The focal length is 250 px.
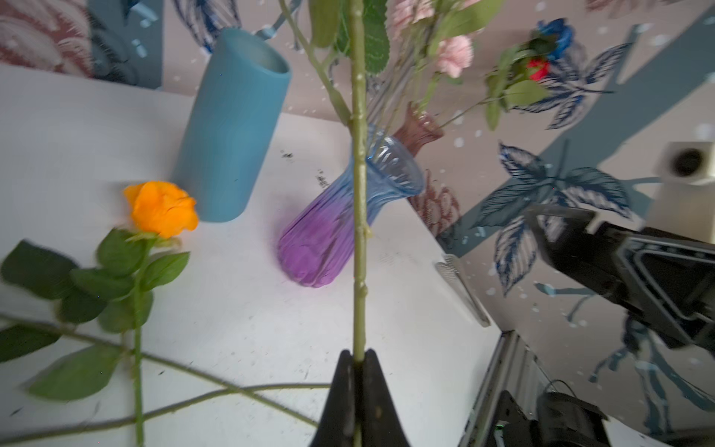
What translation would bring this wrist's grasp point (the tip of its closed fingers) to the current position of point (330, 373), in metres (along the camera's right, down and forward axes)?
(-0.032, 0.140, 0.237)

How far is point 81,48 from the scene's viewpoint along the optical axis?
1.184 ft

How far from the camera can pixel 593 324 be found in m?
0.561

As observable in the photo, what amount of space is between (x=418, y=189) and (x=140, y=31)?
0.477 metres

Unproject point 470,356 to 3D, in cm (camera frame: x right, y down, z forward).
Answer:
(23.5, 26.4, 51.3)

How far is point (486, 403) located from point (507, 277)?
12.14 inches

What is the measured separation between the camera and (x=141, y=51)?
40.2cm

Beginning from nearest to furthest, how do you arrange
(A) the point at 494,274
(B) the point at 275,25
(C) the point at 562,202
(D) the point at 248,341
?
1. (D) the point at 248,341
2. (B) the point at 275,25
3. (C) the point at 562,202
4. (A) the point at 494,274

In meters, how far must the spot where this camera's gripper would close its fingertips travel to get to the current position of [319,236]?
0.240

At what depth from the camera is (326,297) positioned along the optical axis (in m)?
0.394

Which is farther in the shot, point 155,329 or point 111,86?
point 111,86

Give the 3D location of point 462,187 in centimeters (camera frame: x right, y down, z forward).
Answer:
(29.5, -7.8, 69.8)

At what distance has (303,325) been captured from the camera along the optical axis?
34.7 centimetres

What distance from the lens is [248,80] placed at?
9.36 inches

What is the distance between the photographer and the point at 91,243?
267mm

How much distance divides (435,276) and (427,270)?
0.026 metres

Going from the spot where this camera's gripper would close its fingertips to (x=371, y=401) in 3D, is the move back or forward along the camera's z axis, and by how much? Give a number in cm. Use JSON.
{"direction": "back", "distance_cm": 2.6}

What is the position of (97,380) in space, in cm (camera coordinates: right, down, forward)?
(-22.0, 12.9, 21.3)

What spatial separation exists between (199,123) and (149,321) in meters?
0.200

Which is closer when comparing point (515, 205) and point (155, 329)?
point (155, 329)

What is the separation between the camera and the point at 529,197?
59.7cm

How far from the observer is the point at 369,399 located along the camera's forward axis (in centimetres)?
6.9

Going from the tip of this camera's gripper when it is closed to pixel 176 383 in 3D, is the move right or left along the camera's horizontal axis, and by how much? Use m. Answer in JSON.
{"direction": "left", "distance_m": 0.173}

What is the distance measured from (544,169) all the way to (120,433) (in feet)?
2.516

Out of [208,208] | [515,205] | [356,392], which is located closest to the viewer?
[356,392]

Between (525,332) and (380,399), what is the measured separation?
769 mm
